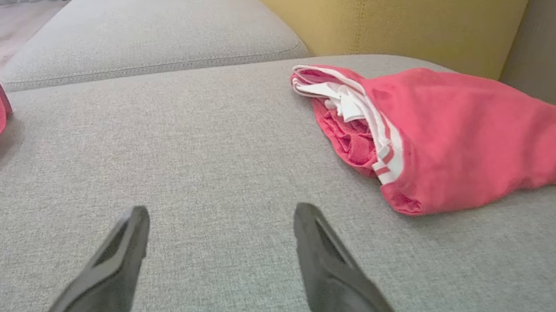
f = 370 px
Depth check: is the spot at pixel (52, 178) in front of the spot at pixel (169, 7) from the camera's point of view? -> Yes.
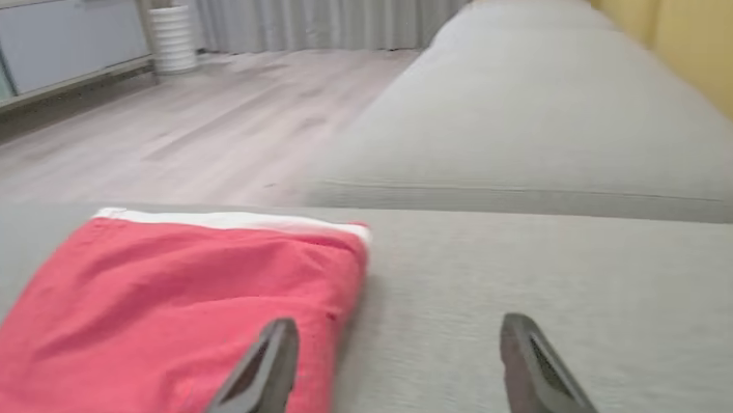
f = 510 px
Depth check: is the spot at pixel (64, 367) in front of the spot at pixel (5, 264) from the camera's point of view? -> Yes.
